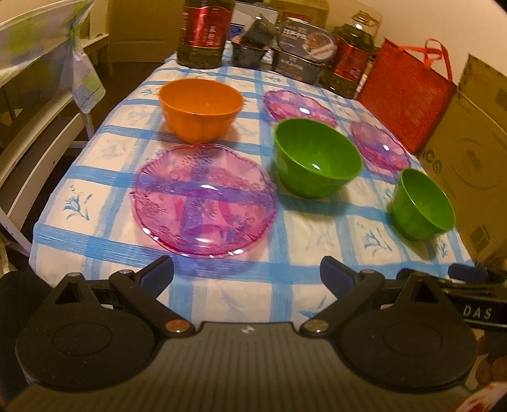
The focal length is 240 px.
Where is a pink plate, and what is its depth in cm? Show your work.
Location: (206, 201)
Endpoints: (132, 202), (277, 199)
Span in the image = √((277 − 132)² + (202 − 199)²) = 145 px
Physical span ≈ 17.6 cm
Depth = focal length × physical span ÷ span in the image = 240 × 17.6 ÷ 145 = 29.1 cm
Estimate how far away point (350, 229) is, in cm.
34.1
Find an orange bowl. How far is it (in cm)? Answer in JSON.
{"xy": [185, 102], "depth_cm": 41.5}
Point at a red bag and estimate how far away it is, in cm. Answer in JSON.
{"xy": [404, 92], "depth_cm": 57.4}
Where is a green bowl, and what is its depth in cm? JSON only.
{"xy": [317, 160], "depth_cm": 40.2}
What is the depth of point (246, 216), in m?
0.314
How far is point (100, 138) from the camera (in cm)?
35.4
